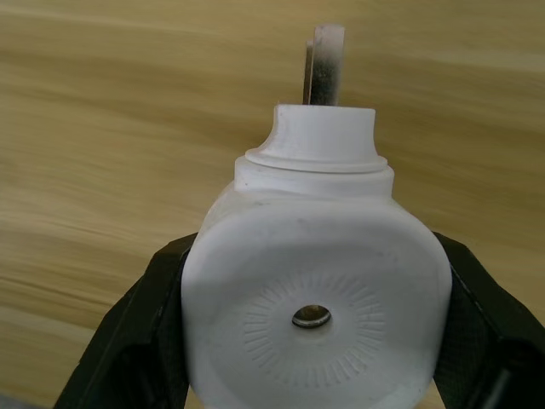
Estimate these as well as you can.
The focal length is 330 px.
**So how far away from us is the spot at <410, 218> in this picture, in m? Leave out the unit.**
0.066

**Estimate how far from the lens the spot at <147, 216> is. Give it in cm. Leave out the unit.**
15.8

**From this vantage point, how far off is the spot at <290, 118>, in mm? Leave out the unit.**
67

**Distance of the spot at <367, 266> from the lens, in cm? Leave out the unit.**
6.5

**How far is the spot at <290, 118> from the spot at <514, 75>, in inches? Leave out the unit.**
4.1

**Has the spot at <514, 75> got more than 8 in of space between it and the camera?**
No.

